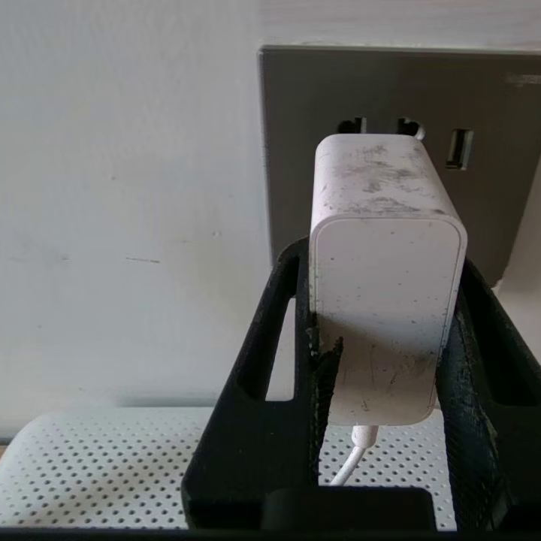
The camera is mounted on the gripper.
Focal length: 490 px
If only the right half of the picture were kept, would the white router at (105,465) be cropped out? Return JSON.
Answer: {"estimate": "yes"}
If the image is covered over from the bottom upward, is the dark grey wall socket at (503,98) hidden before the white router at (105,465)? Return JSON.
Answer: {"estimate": "no"}
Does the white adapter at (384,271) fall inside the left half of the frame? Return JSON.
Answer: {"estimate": "no"}
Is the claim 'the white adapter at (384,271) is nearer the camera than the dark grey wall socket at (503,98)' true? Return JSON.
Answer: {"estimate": "yes"}
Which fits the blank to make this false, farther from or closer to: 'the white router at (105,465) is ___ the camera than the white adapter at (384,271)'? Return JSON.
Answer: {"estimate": "closer to"}
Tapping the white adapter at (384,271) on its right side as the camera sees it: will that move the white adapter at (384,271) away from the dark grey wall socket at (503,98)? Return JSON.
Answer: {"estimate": "yes"}
